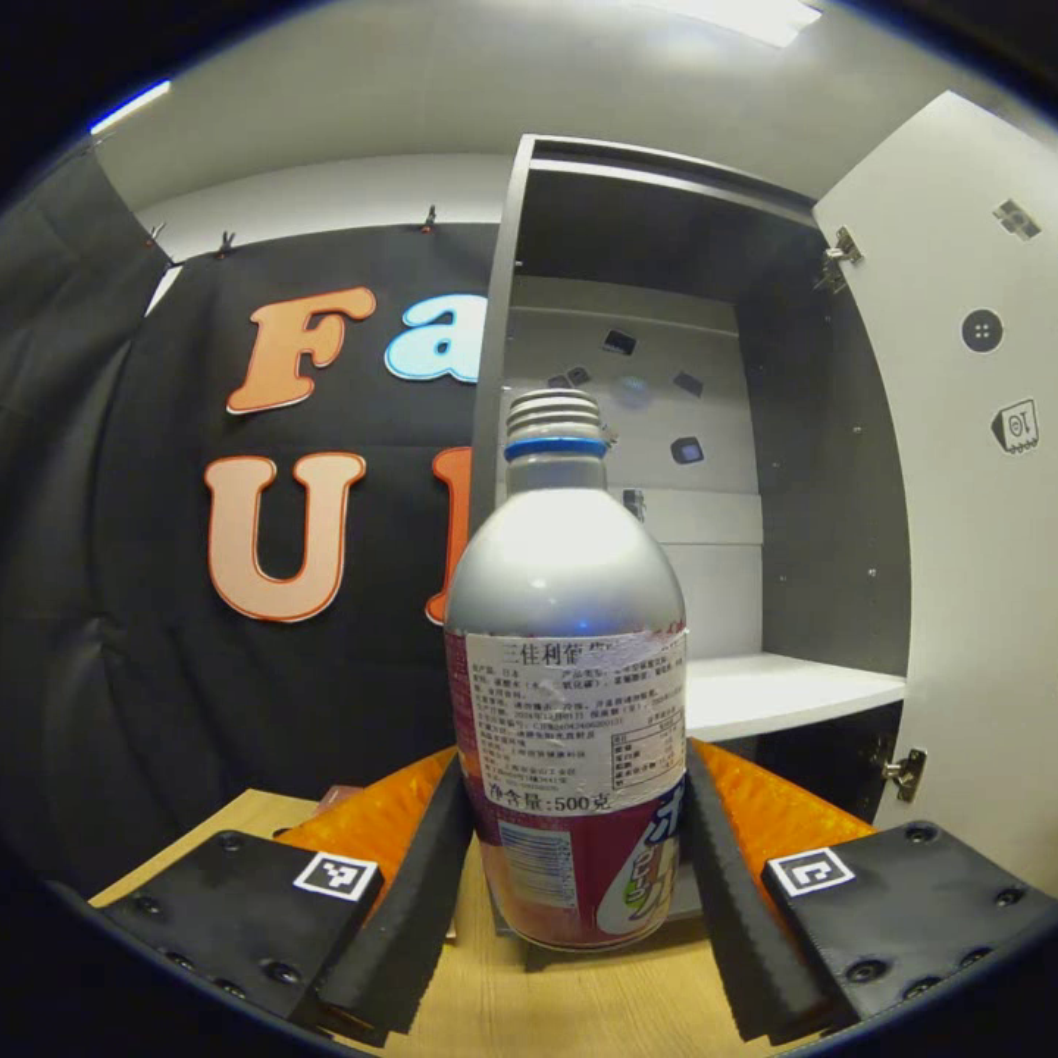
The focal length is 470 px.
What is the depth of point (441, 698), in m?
0.66
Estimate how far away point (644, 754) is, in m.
0.10
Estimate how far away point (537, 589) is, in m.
0.10
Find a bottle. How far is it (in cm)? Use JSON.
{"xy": [565, 612], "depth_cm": 9.6}
